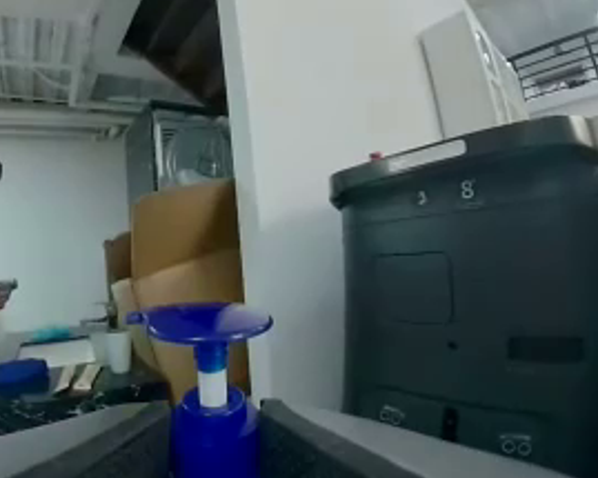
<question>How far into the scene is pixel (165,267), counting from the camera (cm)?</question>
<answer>Maybe 88.6 centimeters.</answer>
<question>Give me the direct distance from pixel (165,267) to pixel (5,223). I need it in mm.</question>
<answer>Close to 2650 millimeters.</answer>
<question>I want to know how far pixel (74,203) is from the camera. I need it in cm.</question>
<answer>Maybe 275.8 centimeters.</answer>
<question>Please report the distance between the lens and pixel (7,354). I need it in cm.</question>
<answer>92.5 centimeters or so.</answer>
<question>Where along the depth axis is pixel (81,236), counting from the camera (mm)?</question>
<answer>The depth is 2780 millimeters.</answer>
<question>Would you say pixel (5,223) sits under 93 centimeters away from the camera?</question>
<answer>Nope</answer>
